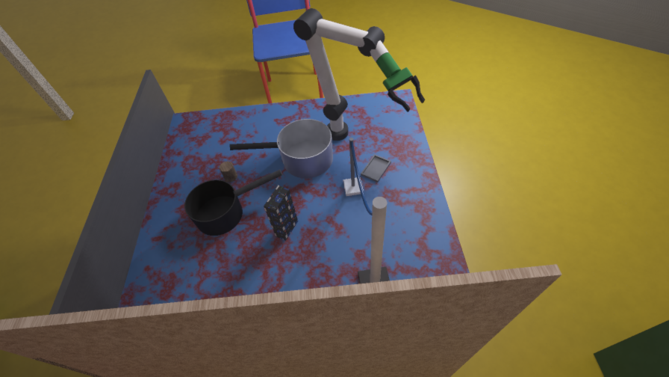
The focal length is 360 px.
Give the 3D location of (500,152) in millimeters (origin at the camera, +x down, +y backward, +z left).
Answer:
(-234, -2317, -1073)

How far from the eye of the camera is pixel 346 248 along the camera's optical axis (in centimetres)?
115.7

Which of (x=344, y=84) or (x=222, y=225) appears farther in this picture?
(x=344, y=84)

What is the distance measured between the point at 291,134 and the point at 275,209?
443mm

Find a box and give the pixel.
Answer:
(281, 212)

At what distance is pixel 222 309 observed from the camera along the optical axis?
64.7 cm

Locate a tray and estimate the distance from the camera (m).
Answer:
[375,167], 1.345 m

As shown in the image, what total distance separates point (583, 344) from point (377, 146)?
1303 mm

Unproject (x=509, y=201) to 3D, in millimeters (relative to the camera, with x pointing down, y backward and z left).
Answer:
(76, -2091, -1020)

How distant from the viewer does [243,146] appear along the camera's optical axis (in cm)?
127.5

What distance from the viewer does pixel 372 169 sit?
134.2cm

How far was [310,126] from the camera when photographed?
1389mm

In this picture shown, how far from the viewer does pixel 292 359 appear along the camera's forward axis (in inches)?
39.49

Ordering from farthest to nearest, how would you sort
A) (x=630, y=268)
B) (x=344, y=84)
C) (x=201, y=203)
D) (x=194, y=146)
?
(x=344, y=84), (x=630, y=268), (x=194, y=146), (x=201, y=203)

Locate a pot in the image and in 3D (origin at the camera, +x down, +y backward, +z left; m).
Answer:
(218, 203), at (0.053, -1.295, 0.419)

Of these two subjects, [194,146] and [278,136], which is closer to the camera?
[278,136]

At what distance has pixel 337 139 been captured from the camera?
1434mm

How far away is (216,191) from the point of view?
128.9cm

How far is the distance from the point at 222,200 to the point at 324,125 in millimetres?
465

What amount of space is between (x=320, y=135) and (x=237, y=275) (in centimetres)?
61.1
